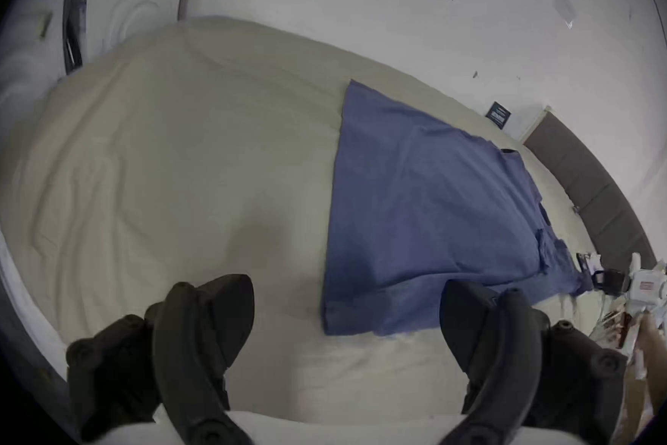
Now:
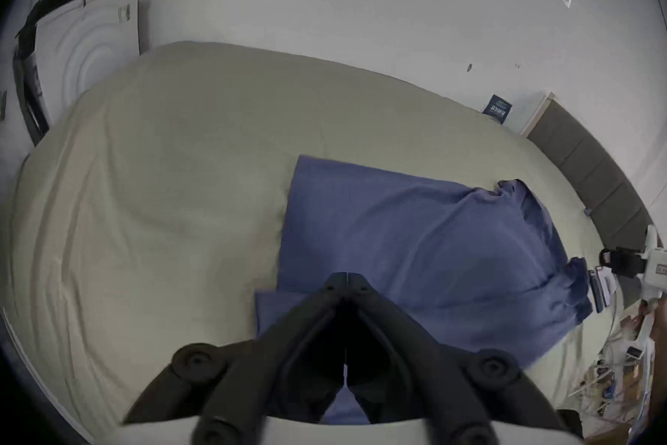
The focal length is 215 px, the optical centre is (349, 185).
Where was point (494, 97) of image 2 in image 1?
[495, 104]
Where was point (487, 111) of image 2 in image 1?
[488, 116]
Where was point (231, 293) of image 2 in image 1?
[313, 166]
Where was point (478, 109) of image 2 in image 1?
[480, 113]
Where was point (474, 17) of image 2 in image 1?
[483, 31]
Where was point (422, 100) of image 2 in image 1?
[433, 95]
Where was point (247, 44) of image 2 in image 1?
[282, 29]
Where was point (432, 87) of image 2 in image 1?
[440, 88]
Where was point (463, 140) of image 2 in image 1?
[467, 127]
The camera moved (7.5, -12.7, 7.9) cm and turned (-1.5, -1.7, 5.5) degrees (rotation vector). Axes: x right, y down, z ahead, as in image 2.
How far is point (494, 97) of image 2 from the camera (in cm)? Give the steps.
Same point in image 1: (495, 104)
Lens distortion: too large to triangulate
Estimated depth ≈ 93.0 cm
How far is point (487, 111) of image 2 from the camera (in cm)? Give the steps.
Same point in image 1: (488, 116)
Lens distortion: too large to triangulate
Estimated depth ≈ 99.6 cm
